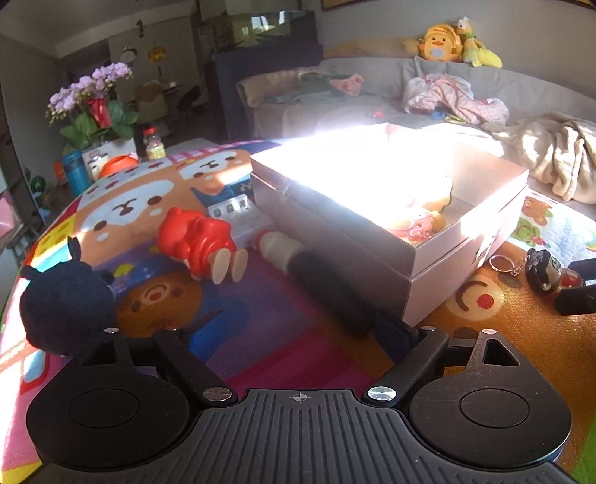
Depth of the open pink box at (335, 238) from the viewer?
17.1 cm
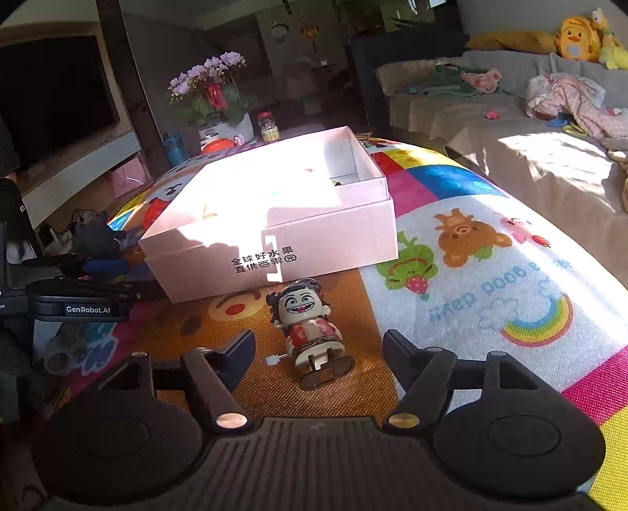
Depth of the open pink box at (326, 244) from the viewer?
20.7 cm
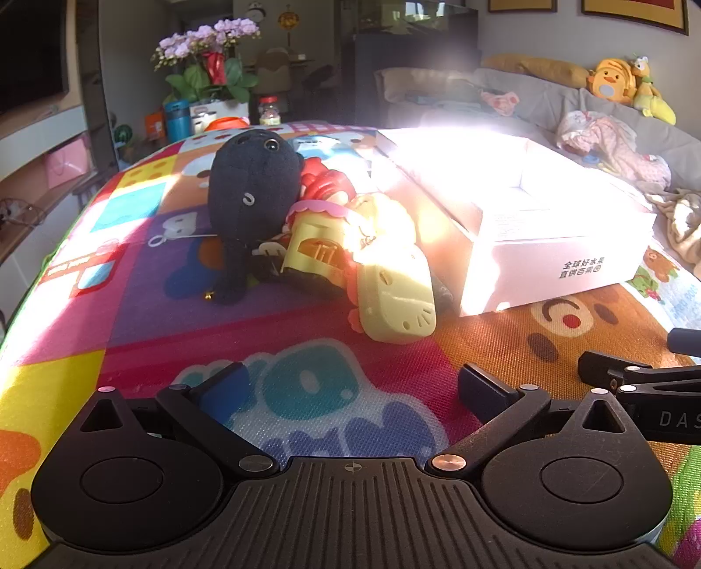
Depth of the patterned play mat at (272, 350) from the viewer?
17.0 cm
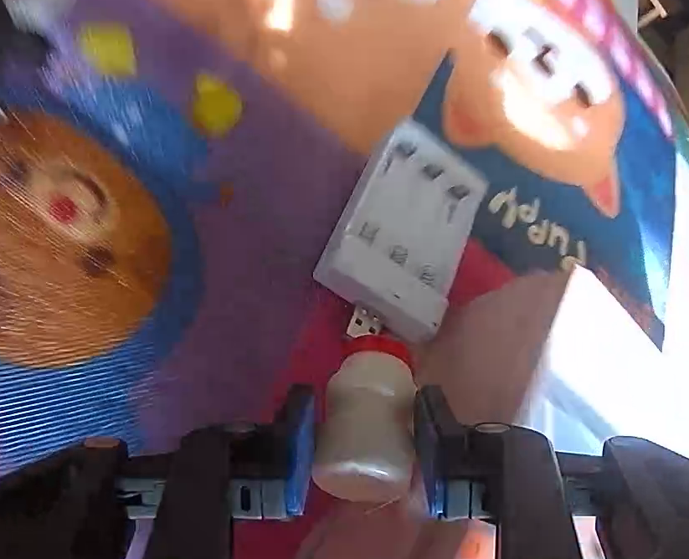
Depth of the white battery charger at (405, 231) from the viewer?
23.6 cm
